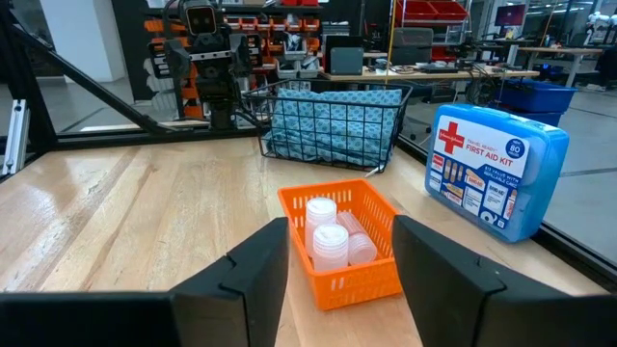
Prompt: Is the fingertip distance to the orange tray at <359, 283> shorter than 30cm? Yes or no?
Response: yes

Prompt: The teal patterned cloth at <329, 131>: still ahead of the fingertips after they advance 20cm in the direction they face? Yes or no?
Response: yes

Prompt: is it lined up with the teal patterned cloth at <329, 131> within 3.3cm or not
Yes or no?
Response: no

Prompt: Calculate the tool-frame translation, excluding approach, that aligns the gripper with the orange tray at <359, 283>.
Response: right 3.1cm; down 12.3cm

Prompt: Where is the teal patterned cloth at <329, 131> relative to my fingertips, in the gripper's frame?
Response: right 2.3cm; down 6.4cm; forward 44.2cm

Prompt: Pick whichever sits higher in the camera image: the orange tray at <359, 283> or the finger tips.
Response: the finger tips

